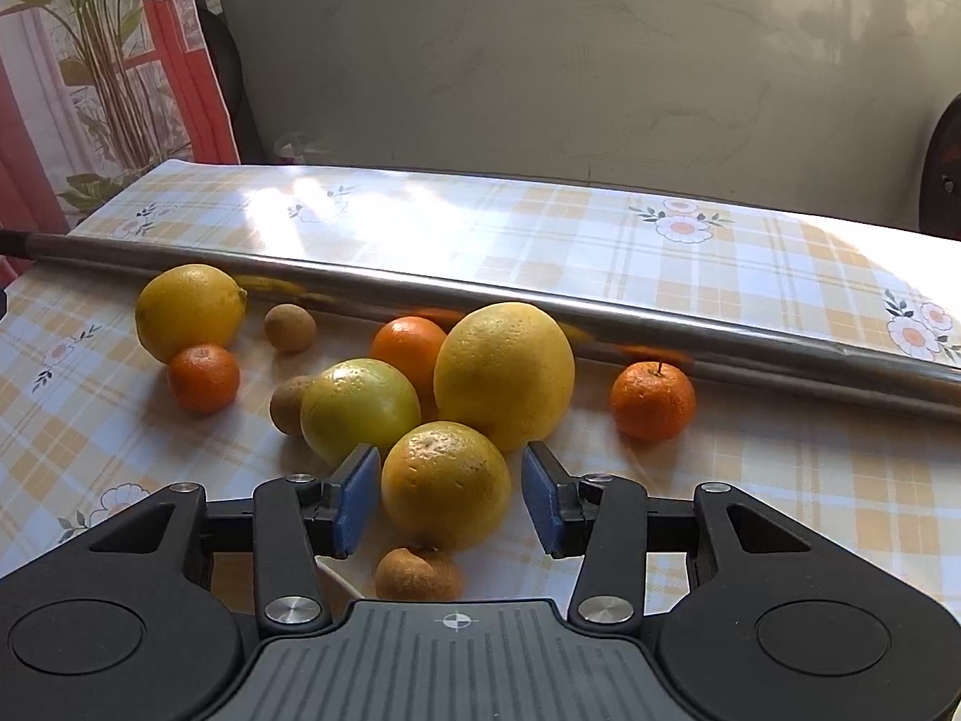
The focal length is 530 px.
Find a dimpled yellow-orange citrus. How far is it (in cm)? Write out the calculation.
Position in the image: (445, 486)
Edge pixels: (407, 434), (484, 539)
Apparent size = sqrt((484 - 407)^2 + (539 - 434)^2) = 130 px
Physical size ≈ 4.5 cm
Depth = focal length * physical size / apparent size = 530 * 4.5 / 130 = 18.3 cm
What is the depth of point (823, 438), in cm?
19.4
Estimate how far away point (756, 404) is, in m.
0.215
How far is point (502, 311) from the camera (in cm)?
20.8
